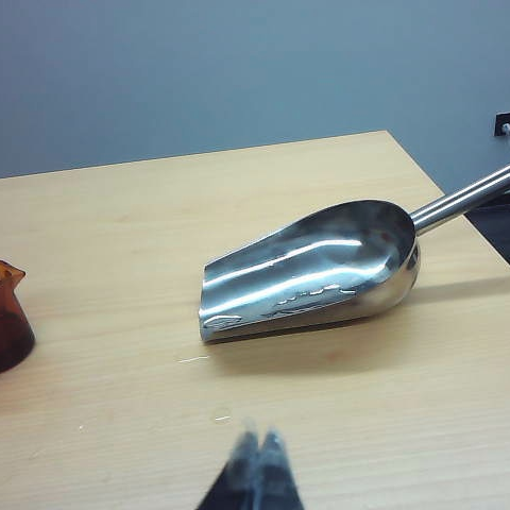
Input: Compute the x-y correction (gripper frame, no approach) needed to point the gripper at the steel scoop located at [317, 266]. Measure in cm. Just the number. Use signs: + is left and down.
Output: [-1.2, 11.9]
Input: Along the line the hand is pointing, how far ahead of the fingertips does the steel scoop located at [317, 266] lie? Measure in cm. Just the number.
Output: 24.7
